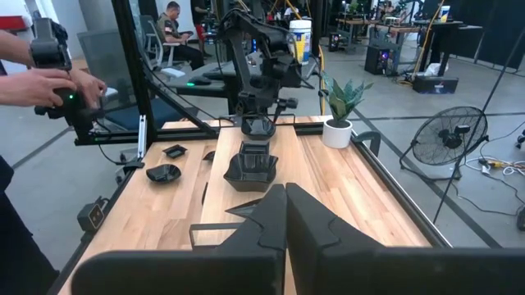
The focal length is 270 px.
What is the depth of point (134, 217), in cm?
63.1
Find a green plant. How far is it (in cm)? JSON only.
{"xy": [343, 99], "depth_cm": 82.4}
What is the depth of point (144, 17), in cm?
455.6
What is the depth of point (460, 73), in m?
4.894
